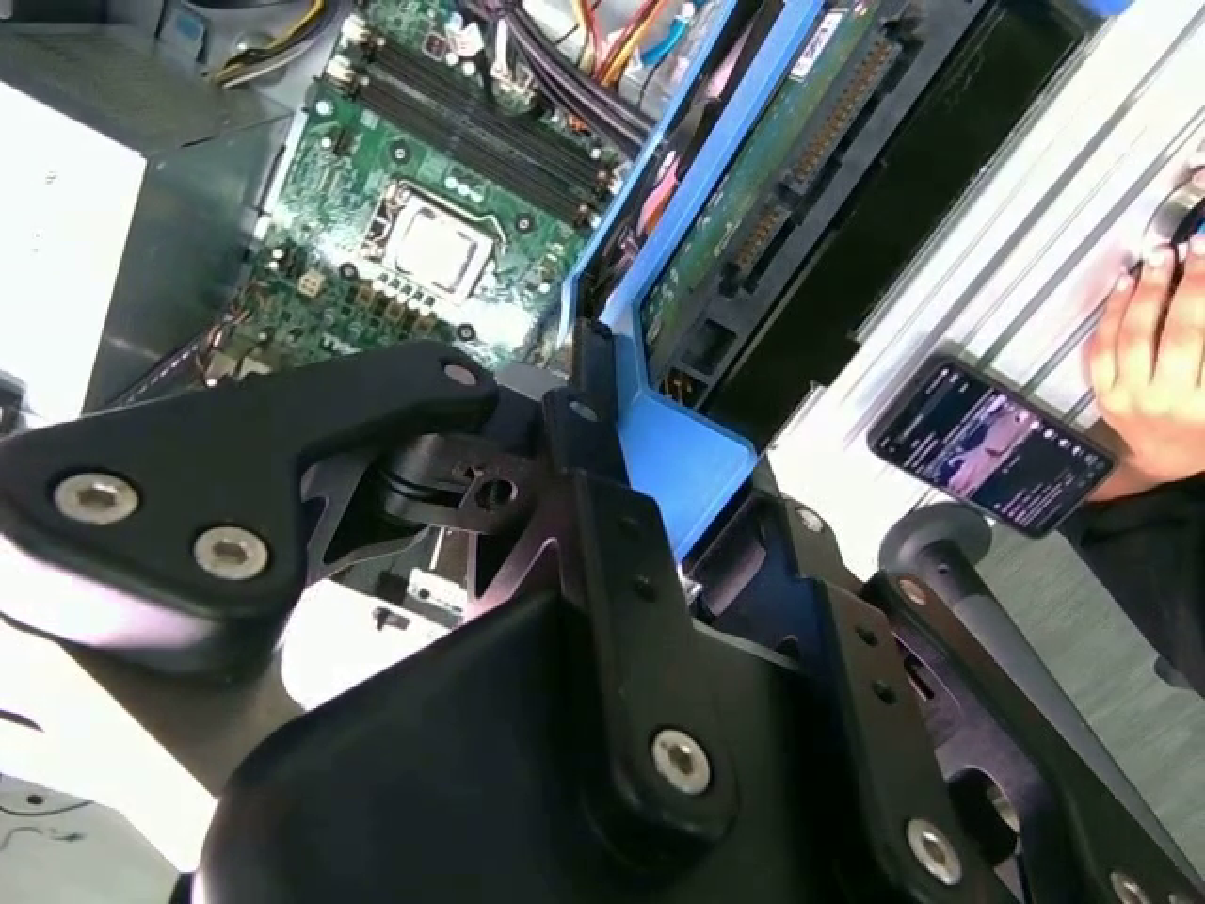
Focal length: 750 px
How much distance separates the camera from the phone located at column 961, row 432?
48.5 centimetres
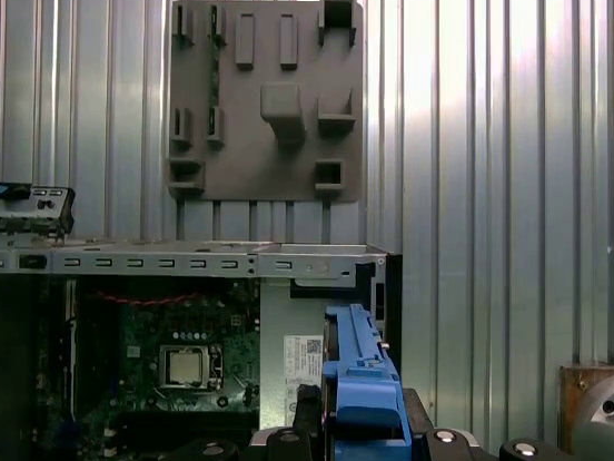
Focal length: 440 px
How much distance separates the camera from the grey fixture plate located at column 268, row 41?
46.8 centimetres
